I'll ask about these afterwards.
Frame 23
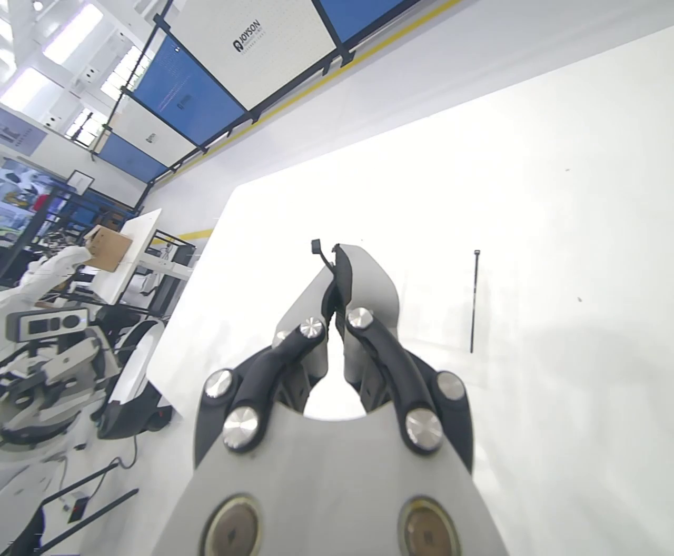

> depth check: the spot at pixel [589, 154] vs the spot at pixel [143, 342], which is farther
spot at pixel [143, 342]
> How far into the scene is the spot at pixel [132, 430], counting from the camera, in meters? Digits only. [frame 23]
1.43
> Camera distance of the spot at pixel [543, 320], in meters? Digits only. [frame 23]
0.21
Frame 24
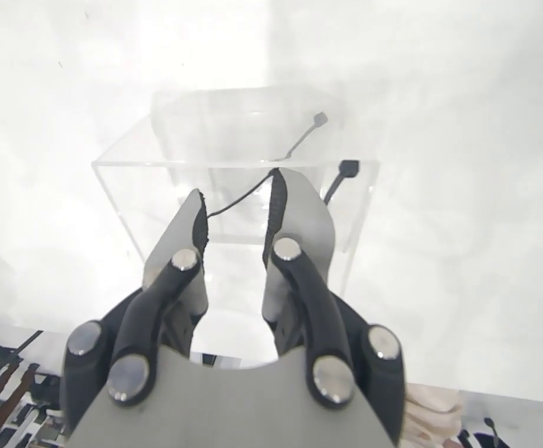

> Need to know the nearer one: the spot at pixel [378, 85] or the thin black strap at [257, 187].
spot at pixel [378, 85]
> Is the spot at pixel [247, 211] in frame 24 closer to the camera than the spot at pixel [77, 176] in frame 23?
yes
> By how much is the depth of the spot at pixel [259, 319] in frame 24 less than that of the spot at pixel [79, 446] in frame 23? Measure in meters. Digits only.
2.13
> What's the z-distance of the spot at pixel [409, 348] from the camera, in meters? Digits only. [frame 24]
0.25
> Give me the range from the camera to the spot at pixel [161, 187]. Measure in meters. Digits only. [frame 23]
4.02
